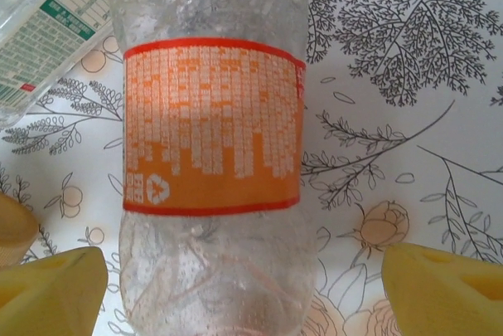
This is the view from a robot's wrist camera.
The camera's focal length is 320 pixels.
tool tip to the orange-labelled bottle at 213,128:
4 cm
